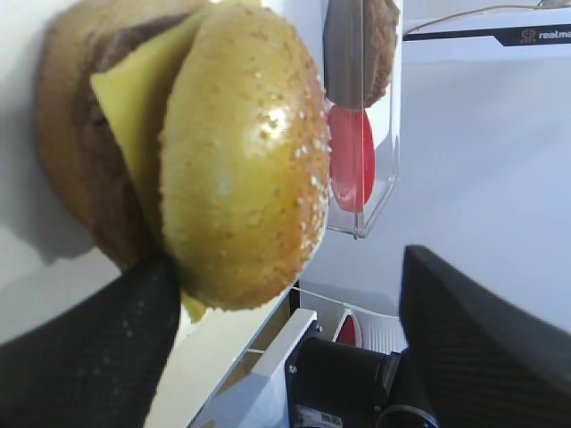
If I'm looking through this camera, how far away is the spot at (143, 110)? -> roughly 11.1 centimetres
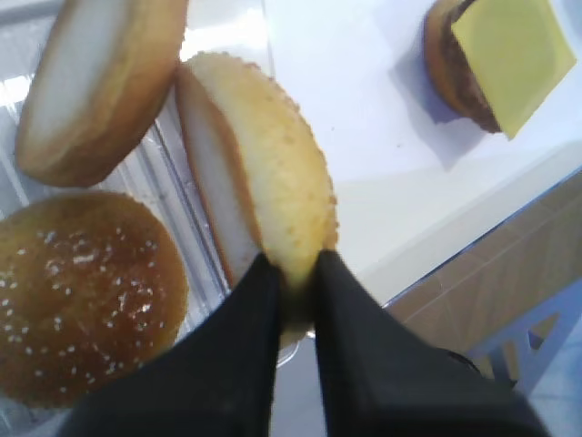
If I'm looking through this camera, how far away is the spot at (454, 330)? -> roughly 148.7 centimetres
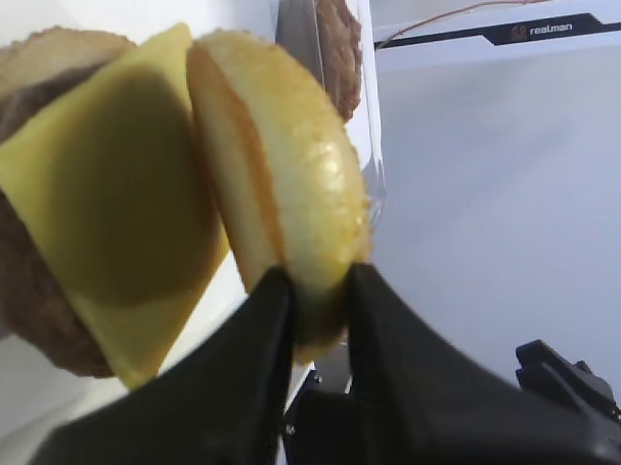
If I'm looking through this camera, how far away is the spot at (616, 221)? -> roughly 170.3 centimetres
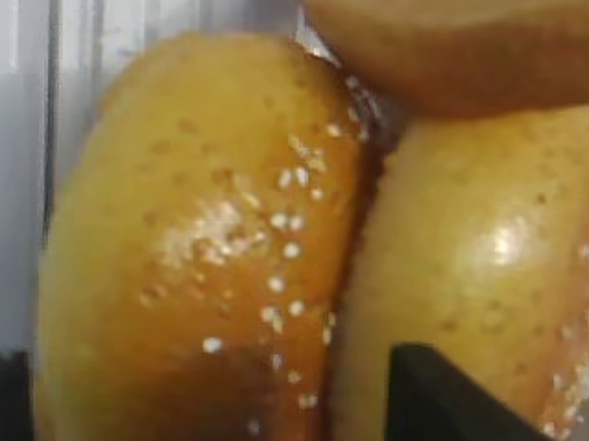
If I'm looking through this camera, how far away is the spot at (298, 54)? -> roughly 15.4 centimetres
